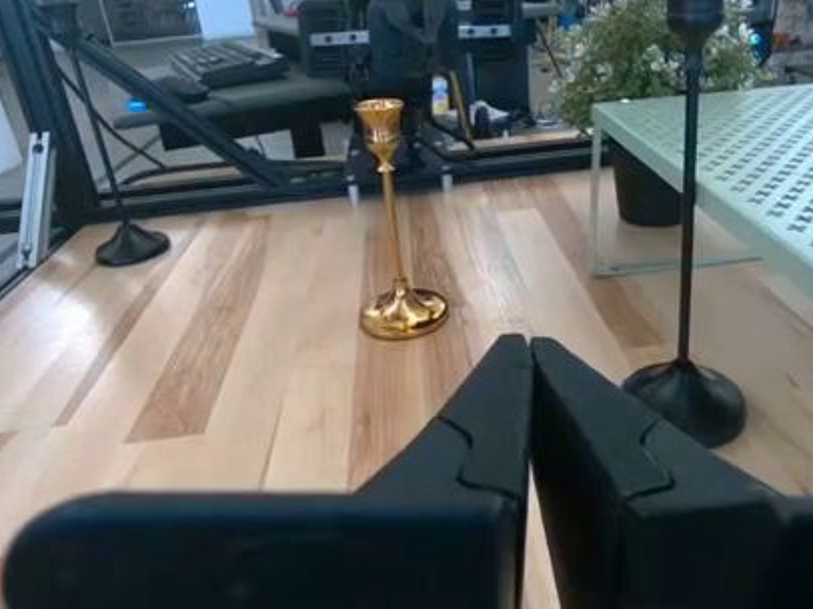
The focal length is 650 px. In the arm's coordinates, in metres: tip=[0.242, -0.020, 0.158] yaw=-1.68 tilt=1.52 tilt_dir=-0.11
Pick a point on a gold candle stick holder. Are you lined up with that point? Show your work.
Gold candle stick holder: at (407, 311)
Going straight down, the gripper lands: below the image
Gap right in the image ≈ -0.065 m
Gap up in the image ≈ 0.324 m
Image right, in the arm's axes = (cos(yaw), sin(yaw)) = (cos(-1.68), sin(-1.68)) = (-0.109, -0.994)
Image up, in the arm's axes = (-sin(yaw), cos(yaw)) = (0.994, -0.109)
Move = gap right · image right + gap up · image up = -0.065 · (-0.109, -0.994) + 0.324 · (0.994, -0.109) = (0.329, 0.029) m
Goal = tip + move = (0.242, -0.020) + (0.329, 0.029) = (0.571, 0.009) m
Distance to move = √(0.329² + 0.029²) = 0.330 m
Lined up (within 0.02 m)? 0.330 ≥ 0.02, so no
